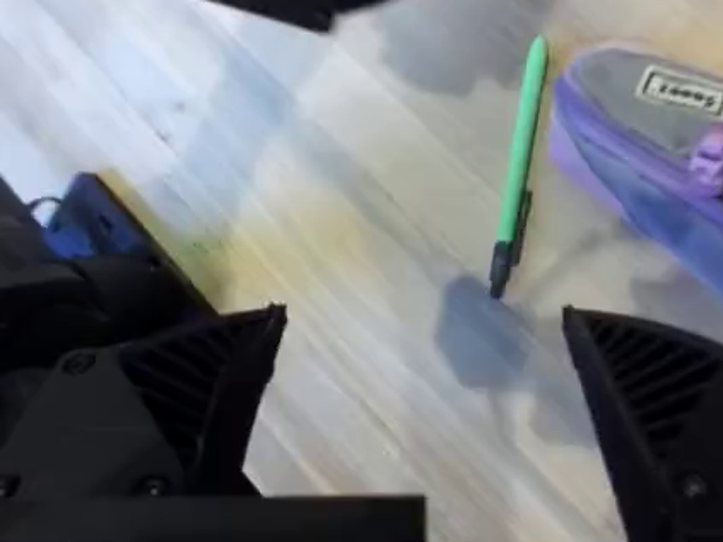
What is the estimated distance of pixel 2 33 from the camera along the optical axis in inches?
20.77

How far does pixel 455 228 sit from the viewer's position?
36.9 centimetres

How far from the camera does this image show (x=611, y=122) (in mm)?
245

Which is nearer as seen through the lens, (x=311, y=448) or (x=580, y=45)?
(x=580, y=45)

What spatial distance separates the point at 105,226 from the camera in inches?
19.08

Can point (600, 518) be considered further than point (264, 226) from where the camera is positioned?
No

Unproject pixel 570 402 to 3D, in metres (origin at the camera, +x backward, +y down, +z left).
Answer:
(-0.347, 0.075, -0.118)

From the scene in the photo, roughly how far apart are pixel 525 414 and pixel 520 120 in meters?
0.17

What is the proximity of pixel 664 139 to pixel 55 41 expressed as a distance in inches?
18.09

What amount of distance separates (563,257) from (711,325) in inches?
3.30

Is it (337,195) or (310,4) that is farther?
(337,195)

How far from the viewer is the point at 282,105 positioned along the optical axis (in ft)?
1.37

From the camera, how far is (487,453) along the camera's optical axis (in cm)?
37.2

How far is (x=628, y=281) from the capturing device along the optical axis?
0.33 metres

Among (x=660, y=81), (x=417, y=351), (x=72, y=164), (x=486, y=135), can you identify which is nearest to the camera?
(x=660, y=81)

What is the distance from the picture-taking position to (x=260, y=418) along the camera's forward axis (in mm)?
448

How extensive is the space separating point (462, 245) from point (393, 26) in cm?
13.9

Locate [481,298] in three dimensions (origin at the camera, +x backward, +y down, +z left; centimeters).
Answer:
(-36.6, 1.6, -7.1)

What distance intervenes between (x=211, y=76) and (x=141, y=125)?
0.07 m

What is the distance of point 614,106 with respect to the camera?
254mm

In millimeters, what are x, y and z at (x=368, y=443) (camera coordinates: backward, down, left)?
(-410, 113, -5)

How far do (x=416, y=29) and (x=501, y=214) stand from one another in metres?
0.12

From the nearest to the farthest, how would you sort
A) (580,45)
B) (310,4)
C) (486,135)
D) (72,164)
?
(310,4)
(580,45)
(486,135)
(72,164)
